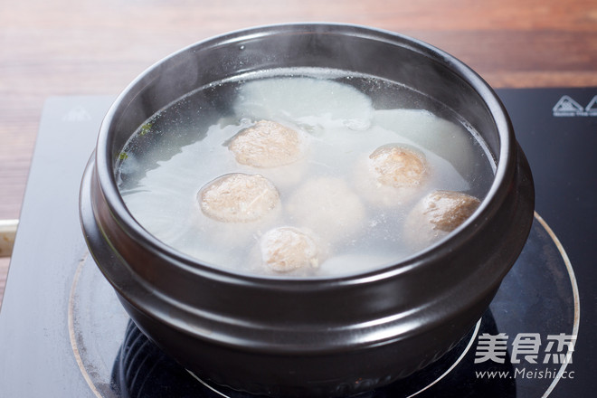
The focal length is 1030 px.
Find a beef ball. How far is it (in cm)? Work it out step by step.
Pixel: (238, 198)
Opposite edges: (198, 201), (279, 195)
Span in the image = √((279 − 198)² + (201 − 195)²) = 81 px
Real span ≈ 4.2 cm
Depth = focal length × real span ÷ span in the image = 1030 × 4.2 ÷ 81 = 53.4 cm
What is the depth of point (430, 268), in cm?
43.8
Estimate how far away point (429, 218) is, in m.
0.513
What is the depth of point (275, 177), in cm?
55.7
